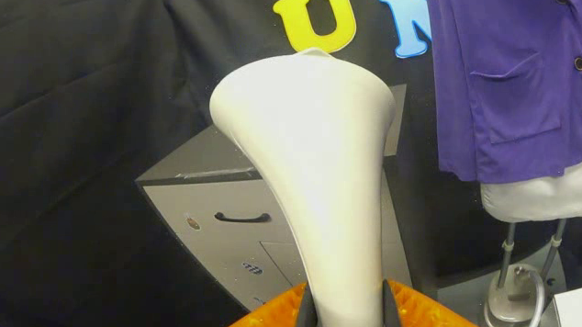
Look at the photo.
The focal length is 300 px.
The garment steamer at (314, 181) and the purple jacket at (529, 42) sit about 15.7 inches from each other.
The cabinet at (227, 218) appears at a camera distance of 18.2 inches.
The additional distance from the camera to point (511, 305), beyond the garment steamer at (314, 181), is 17.5 inches.
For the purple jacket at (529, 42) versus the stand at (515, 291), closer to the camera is the purple jacket.
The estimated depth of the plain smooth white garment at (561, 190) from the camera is 12.0 inches.
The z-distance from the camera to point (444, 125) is 16.8 inches.
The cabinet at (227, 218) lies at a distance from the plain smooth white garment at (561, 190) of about 20.4 inches.
